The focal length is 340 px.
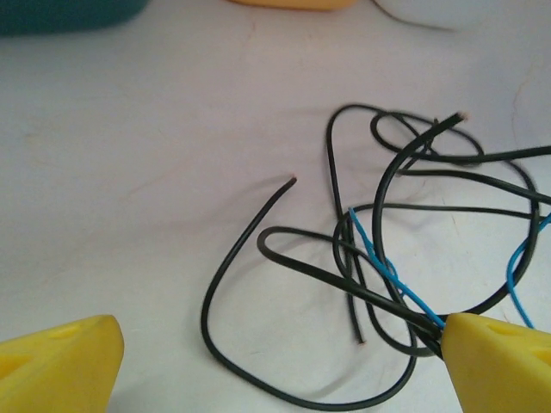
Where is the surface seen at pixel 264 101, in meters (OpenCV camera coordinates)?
(-0.007, -0.060, 0.197)

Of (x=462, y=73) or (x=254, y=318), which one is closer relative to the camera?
(x=254, y=318)

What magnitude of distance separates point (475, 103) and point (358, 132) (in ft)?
0.52

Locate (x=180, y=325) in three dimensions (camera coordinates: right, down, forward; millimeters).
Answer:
(-39, 49, 139)

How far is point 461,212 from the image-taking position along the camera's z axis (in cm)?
24.5

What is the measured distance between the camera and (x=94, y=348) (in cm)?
8.2

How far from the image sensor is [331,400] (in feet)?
0.51

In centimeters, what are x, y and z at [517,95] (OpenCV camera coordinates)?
(25.3, -11.6, 35.1)

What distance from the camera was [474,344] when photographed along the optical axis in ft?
0.26

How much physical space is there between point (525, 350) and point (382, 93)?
8.45 inches

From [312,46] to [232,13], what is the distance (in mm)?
59

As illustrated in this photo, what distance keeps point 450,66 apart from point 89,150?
12.17 inches

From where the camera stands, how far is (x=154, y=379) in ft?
0.42

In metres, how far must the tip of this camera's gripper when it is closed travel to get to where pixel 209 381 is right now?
0.06

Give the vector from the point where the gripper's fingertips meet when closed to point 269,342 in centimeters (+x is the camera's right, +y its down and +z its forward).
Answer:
(-0.5, 2.7, 5.9)

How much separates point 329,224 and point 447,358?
0.338ft

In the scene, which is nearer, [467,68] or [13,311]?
[13,311]

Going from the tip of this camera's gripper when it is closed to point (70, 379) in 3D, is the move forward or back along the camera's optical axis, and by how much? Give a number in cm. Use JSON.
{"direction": "back", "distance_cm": 2.1}

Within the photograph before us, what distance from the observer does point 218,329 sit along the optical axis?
144 mm

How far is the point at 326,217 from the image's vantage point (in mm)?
189

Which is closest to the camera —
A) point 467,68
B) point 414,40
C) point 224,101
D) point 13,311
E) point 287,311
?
point 13,311

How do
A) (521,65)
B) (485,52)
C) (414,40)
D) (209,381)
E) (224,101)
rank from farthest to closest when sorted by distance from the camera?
1. (521,65)
2. (485,52)
3. (414,40)
4. (224,101)
5. (209,381)

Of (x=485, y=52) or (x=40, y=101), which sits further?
(x=485, y=52)

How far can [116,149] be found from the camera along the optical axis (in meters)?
0.15

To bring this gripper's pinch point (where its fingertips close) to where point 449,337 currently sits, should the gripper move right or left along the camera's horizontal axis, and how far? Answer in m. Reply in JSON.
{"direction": "right", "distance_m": 0.045}

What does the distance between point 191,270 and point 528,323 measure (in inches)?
9.16

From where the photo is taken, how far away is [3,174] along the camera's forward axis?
0.421ft
